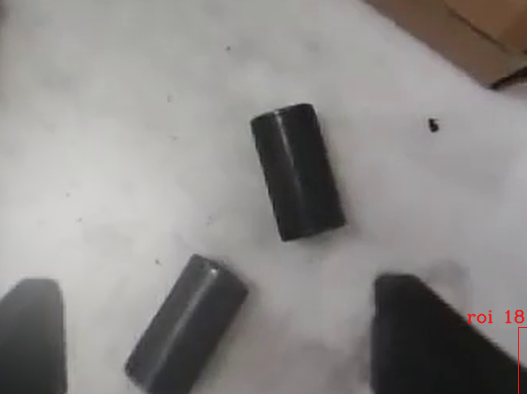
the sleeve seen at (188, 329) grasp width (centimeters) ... 1.8
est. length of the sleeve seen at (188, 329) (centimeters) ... 3.6
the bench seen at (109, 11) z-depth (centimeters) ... 22.7
